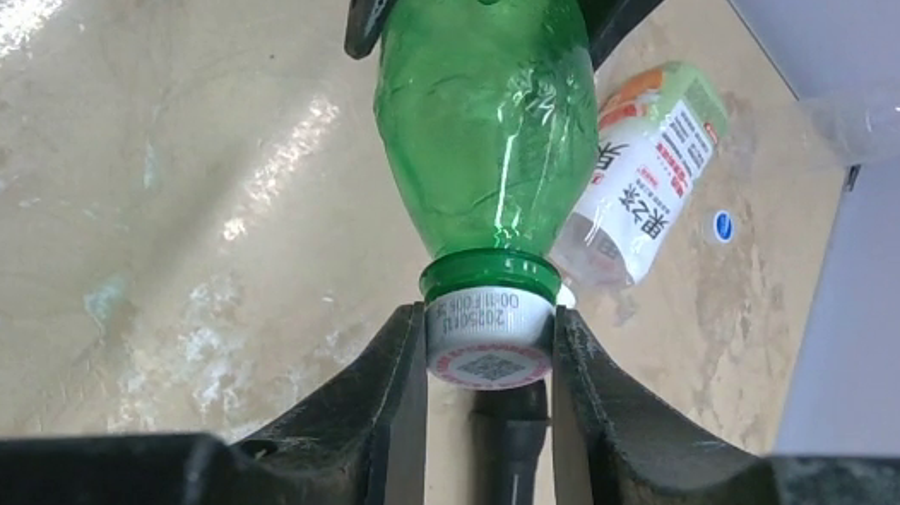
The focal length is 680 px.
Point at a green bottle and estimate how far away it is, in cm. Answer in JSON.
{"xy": [486, 79], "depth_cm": 15.9}
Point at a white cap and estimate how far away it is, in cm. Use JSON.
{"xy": [490, 334], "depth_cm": 13.8}
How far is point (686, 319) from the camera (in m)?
0.592
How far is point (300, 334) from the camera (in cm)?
38.1
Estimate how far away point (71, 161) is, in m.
0.321
